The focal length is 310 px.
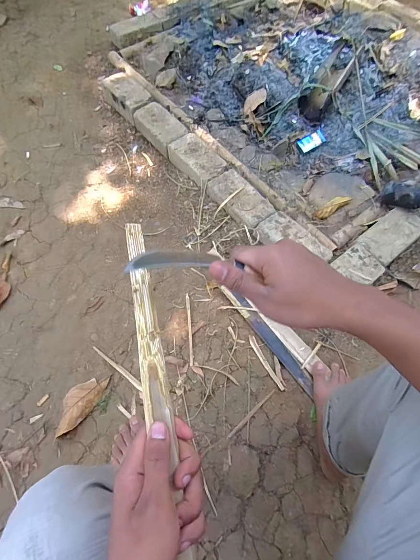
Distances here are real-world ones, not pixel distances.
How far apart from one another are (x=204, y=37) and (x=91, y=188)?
3.141ft

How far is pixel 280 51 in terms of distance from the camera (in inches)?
52.34

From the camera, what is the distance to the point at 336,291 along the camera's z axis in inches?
11.03

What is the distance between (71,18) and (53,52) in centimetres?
31.8

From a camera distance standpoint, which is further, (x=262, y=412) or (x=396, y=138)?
(x=396, y=138)

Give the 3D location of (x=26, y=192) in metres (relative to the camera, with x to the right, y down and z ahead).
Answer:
(-0.628, -0.298, 1.057)

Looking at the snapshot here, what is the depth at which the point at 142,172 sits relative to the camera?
1.086 m

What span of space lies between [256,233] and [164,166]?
0.452 meters

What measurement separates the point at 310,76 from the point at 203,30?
582mm

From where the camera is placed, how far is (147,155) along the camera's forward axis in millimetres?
1126

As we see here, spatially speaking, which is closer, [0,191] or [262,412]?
[262,412]

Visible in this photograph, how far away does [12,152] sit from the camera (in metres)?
1.130

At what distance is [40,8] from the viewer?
1.689 m

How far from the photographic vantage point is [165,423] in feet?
0.908

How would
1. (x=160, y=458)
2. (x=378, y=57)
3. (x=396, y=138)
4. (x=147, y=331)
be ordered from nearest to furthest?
(x=160, y=458) < (x=147, y=331) < (x=396, y=138) < (x=378, y=57)

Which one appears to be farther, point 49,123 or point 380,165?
point 49,123

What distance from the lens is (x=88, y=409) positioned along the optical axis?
0.720 m

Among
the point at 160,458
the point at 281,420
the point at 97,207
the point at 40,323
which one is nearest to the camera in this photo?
the point at 160,458

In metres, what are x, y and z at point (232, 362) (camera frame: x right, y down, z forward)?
(0.056, 0.205, 0.770)

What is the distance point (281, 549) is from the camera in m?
0.615

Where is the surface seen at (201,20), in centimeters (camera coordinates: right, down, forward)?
(-4.1, -120.1, 144.2)

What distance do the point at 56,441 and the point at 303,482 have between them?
562mm

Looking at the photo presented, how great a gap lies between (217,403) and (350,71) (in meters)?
1.347
